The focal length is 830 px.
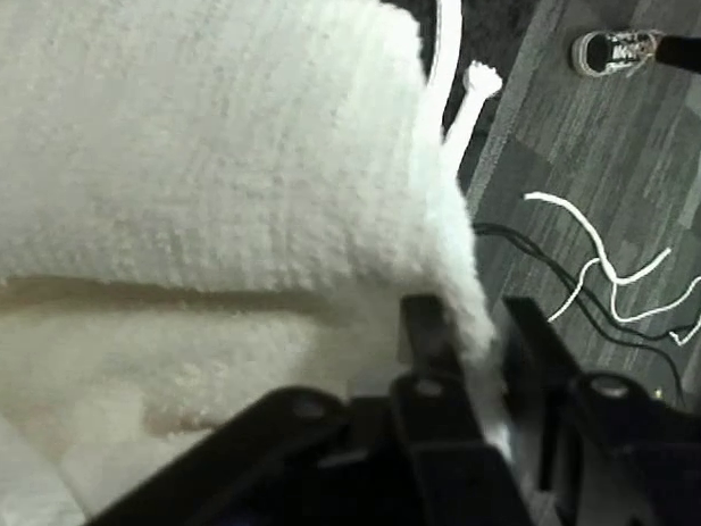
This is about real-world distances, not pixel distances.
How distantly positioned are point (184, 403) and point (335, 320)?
3.3cm

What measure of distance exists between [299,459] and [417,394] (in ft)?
0.078

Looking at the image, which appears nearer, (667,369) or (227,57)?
(227,57)

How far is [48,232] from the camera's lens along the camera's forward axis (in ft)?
0.535

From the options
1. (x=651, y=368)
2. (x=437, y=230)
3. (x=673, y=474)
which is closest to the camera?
(x=673, y=474)

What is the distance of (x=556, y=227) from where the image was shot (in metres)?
2.031

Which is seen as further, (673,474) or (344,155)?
(344,155)

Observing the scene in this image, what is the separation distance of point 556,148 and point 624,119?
0.824 feet

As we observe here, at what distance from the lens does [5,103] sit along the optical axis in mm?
168

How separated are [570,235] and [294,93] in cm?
199.7

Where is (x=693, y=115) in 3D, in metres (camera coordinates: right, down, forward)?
(0.916, -0.396, 2.256)

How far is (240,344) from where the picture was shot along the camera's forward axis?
0.537 feet

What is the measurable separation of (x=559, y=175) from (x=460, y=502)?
1.962m

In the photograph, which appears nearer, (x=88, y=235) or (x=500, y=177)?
(x=88, y=235)

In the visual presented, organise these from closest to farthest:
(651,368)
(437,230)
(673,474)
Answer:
(673,474)
(437,230)
(651,368)

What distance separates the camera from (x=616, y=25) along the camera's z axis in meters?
1.982

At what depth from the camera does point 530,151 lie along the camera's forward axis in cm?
190.3

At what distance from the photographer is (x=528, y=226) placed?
1.964 metres

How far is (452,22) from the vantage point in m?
0.456

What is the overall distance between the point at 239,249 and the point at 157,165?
0.023 m

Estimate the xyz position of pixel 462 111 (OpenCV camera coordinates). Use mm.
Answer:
(64, -87, 480)

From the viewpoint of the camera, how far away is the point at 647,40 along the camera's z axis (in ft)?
6.511

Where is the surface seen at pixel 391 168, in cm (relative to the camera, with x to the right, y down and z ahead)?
(0.8, -1.8, 15.8)
